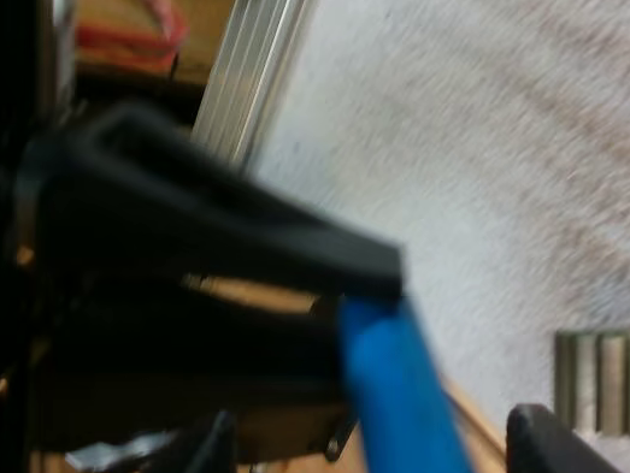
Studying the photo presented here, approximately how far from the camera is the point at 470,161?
1.296ft

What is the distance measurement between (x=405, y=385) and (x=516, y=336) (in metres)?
0.253

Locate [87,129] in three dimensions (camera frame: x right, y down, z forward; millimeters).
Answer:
(-44, -21, 144)

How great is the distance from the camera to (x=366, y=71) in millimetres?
471

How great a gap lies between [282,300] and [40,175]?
404mm

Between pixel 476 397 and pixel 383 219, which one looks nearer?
pixel 476 397

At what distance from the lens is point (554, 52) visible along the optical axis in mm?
356

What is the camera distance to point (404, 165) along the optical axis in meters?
0.437

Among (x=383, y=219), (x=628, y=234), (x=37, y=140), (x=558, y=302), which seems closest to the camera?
(x=37, y=140)

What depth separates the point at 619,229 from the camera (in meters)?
0.322

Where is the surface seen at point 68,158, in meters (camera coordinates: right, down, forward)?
(-0.044, -0.014, 0.133)

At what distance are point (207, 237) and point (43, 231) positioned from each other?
0.030m

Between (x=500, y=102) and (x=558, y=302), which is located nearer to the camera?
(x=558, y=302)

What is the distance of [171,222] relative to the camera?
139 mm

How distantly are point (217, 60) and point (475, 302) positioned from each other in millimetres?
318

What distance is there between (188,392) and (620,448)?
236 mm

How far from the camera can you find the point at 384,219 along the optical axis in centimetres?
44.8

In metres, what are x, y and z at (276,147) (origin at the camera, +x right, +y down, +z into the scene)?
(-0.029, -0.067, 0.552)

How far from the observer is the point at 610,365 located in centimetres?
28.9

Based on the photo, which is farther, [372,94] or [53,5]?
[372,94]

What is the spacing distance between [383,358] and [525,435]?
39 mm

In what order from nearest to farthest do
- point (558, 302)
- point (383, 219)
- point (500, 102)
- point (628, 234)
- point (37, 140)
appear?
point (37, 140) → point (628, 234) → point (558, 302) → point (500, 102) → point (383, 219)

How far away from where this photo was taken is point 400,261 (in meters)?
0.155
